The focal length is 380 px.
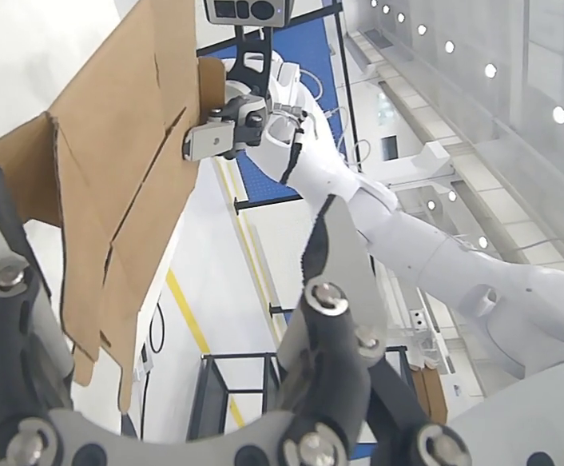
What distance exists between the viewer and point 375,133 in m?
6.388

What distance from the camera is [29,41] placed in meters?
0.319

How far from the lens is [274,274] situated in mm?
4152

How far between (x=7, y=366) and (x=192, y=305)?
2.307 meters

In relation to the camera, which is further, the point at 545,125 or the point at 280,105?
the point at 545,125

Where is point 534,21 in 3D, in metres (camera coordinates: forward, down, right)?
(4.587, -2.289, 2.732)

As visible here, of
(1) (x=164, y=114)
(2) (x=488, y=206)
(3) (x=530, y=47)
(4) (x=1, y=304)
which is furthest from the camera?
(2) (x=488, y=206)

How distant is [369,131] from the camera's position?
20.946 feet

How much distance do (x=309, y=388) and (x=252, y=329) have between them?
11.610ft

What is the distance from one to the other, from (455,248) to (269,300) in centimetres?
375.4

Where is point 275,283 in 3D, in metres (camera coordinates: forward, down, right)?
(4.220, 0.527, -0.078)

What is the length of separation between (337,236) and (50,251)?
0.320 m

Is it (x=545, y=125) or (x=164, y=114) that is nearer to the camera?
(x=164, y=114)

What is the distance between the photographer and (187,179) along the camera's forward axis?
26.3 cm

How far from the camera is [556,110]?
4.710 metres

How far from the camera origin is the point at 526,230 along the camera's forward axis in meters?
5.295

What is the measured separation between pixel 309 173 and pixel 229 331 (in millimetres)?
2600

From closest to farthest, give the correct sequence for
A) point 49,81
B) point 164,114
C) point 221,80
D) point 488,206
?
point 164,114 < point 221,80 < point 49,81 < point 488,206

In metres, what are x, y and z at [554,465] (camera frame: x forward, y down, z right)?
(0.371, 0.189, 0.220)

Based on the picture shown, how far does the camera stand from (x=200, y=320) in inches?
93.33

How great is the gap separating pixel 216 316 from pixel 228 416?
2.053 ft

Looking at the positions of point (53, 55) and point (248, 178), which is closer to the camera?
point (53, 55)

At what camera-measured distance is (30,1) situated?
326mm
